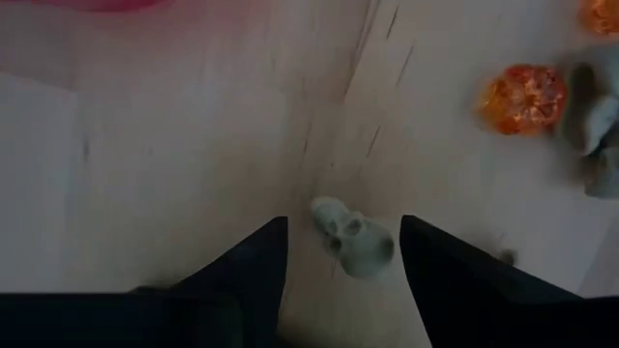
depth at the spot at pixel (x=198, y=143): 11 centimeters
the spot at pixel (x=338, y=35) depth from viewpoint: 11 centimeters
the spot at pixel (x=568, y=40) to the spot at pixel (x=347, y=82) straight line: 7 centimeters
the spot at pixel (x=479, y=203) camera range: 12 centimeters
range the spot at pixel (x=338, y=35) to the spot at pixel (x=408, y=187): 6 centimeters
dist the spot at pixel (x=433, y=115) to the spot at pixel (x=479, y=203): 4 centimeters
